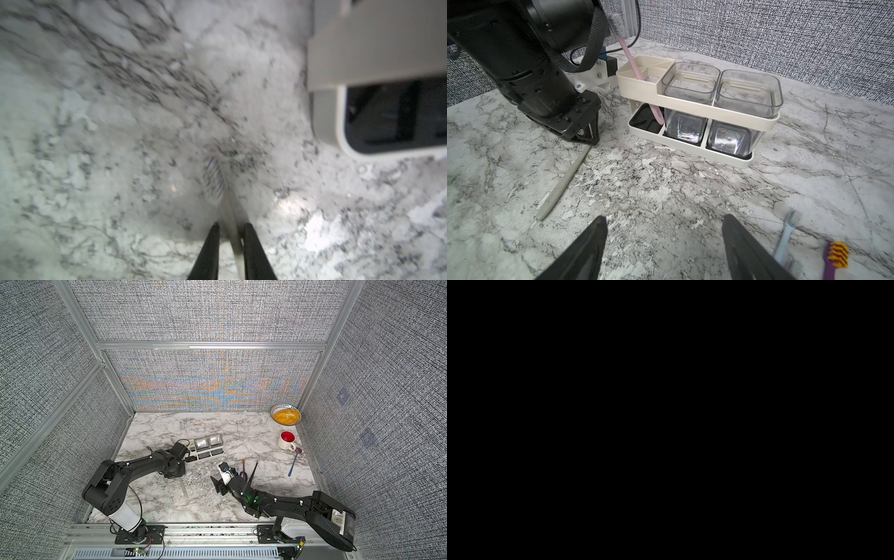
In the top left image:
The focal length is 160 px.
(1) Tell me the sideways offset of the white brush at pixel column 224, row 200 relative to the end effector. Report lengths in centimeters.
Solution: 0.2 centimetres to the left.
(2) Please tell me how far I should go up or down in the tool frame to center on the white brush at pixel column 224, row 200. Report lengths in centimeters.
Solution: 2.8 centimetres up.
